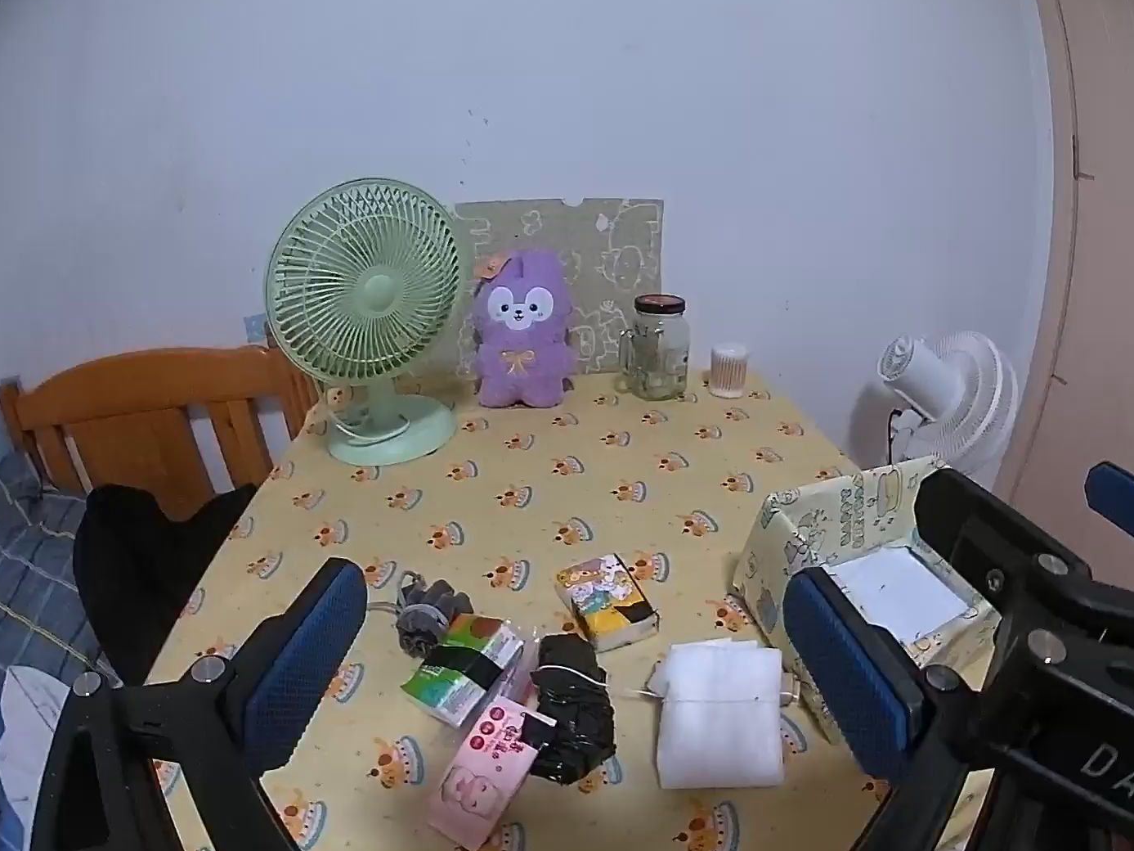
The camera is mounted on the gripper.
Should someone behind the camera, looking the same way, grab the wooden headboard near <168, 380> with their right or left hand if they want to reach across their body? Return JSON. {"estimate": "right"}
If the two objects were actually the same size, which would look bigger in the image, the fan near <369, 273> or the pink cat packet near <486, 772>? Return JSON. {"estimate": "the pink cat packet"}
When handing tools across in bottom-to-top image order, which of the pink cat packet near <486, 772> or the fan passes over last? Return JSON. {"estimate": "the fan"}
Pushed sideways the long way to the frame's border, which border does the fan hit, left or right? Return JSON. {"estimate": "right"}
